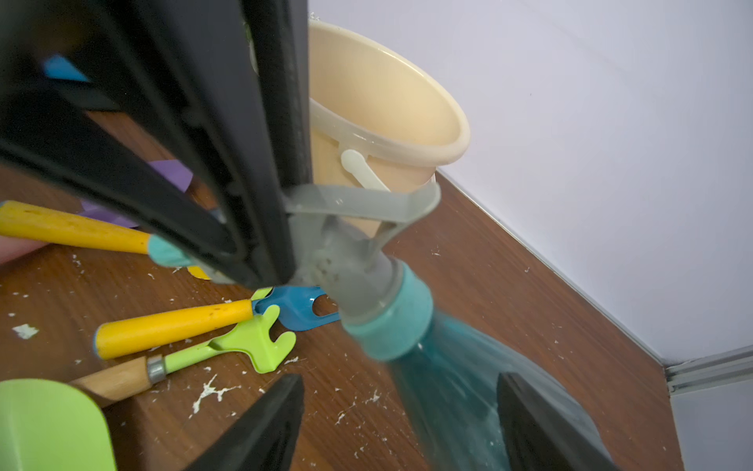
Tool tip up/down in camera frame to the bucket at <409, 108>:
up
the bucket at <409, 108> camera distance (centimeters):
34.7
the bucket at <409, 108> L/R:
right
